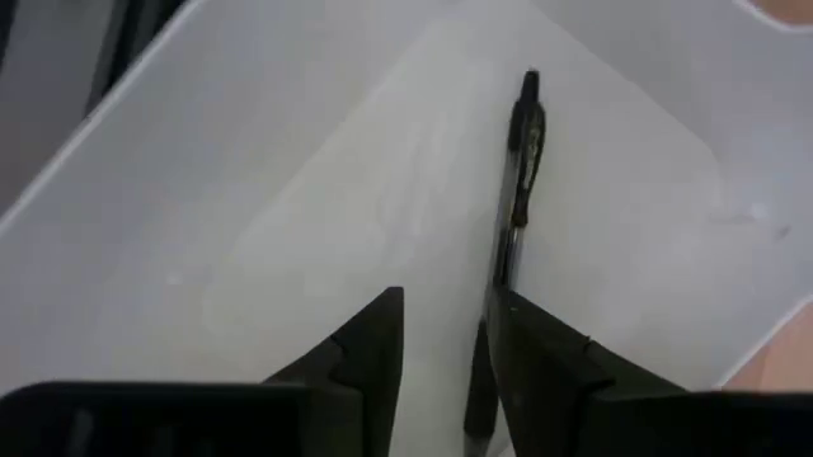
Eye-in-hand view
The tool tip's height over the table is 0.042 meters.
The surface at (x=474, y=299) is 0.000 meters above the table.
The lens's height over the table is 0.153 meters.
